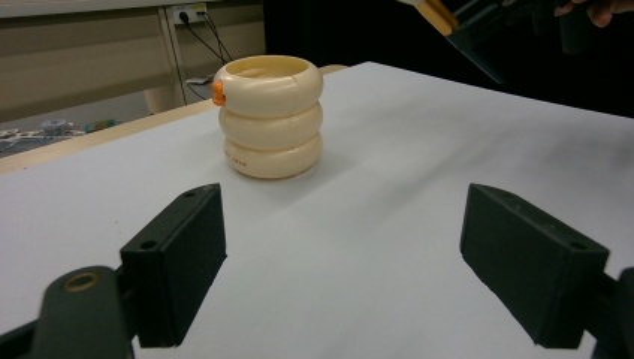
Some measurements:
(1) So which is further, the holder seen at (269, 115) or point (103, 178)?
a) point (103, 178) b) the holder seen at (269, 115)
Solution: a)
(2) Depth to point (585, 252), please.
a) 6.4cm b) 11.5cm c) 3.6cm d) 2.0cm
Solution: a)
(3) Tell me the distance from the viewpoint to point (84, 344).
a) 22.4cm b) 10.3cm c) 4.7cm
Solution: c)
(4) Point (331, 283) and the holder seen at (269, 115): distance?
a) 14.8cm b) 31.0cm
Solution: a)
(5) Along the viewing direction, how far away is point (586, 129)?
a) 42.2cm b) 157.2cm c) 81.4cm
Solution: a)
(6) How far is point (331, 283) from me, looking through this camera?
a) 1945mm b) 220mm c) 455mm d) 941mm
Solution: b)
